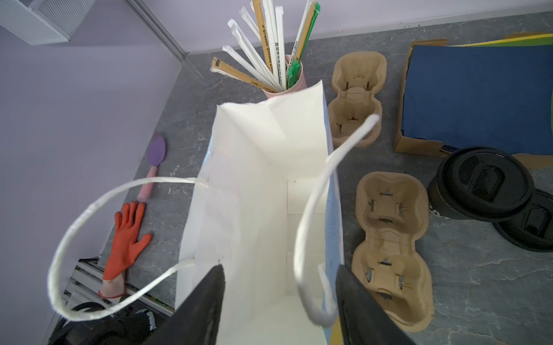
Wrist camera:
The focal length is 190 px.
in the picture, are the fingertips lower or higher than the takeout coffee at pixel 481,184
Lower.

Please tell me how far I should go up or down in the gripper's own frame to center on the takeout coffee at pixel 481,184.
Down: 3.6 cm.

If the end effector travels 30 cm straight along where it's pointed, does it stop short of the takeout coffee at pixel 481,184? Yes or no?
No.

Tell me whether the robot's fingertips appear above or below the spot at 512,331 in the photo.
Above.

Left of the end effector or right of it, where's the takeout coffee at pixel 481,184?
Right.

